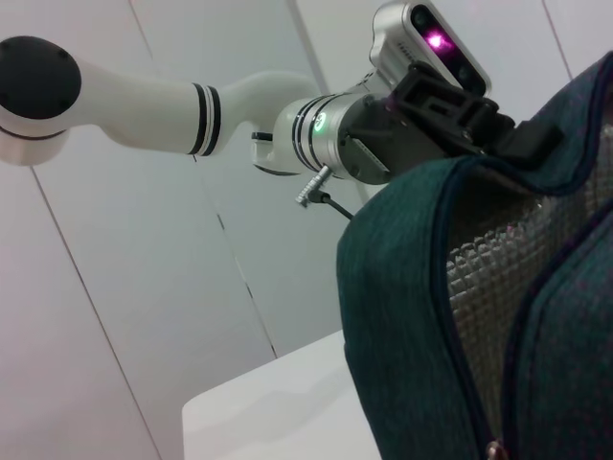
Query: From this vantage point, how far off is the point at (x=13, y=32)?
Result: The depth is 138 cm.
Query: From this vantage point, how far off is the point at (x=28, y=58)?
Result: The depth is 40 cm.
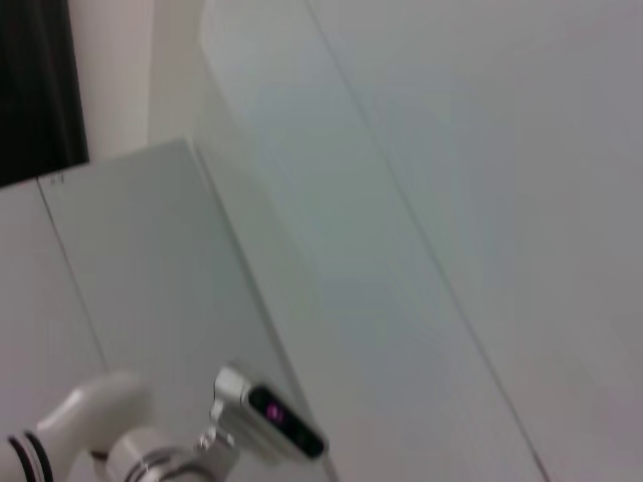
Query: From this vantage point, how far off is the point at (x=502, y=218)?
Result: The depth is 57 cm.
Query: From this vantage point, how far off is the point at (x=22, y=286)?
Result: The depth is 138 cm.
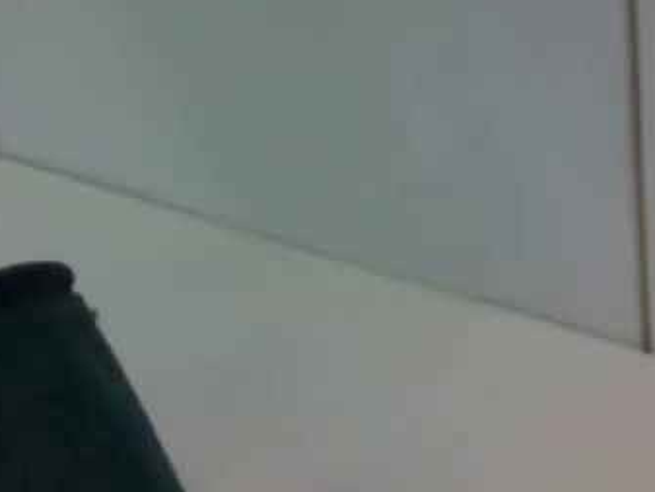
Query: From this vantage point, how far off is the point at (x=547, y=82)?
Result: The depth is 39 cm.
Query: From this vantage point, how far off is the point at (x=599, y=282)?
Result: The depth is 42 cm.
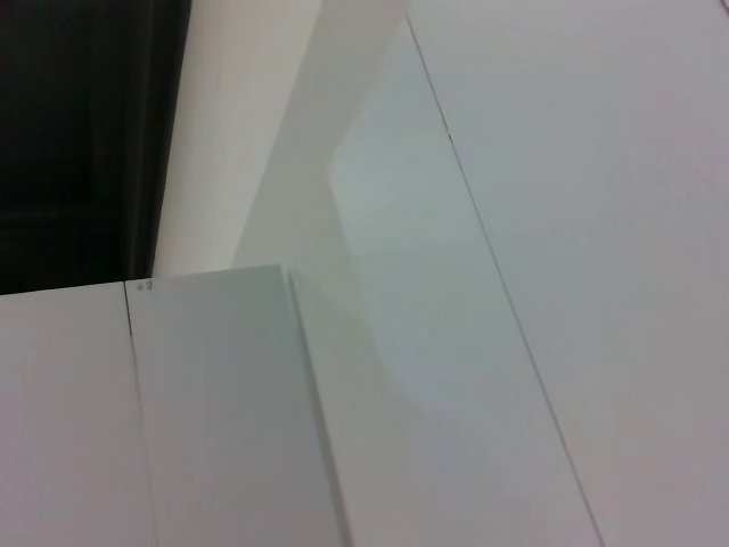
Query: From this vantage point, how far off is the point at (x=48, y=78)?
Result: The depth is 335 cm.
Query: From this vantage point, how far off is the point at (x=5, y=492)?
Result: The depth is 136 cm.
